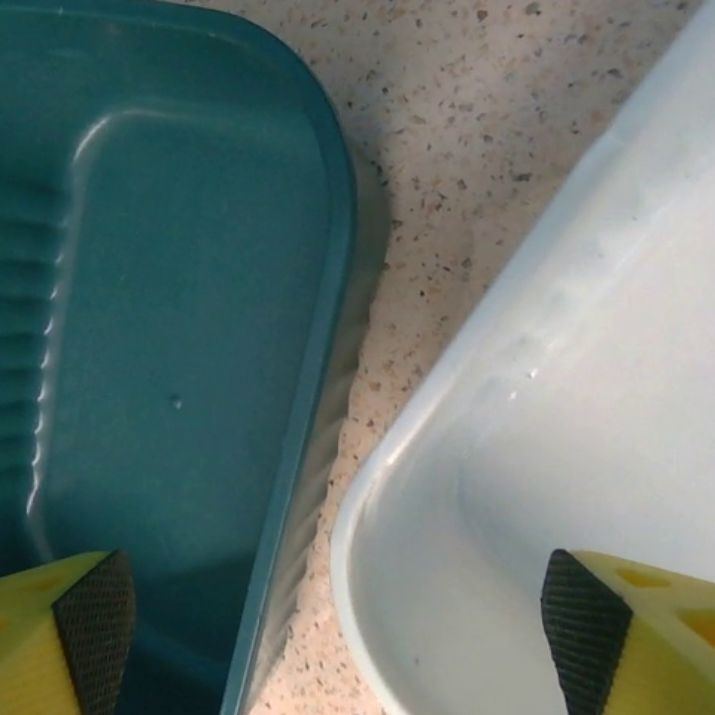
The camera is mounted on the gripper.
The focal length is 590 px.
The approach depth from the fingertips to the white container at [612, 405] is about 3.0 in.
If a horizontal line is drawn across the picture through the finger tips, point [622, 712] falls below it.
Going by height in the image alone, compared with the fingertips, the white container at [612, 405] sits higher.
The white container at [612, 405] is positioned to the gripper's right.
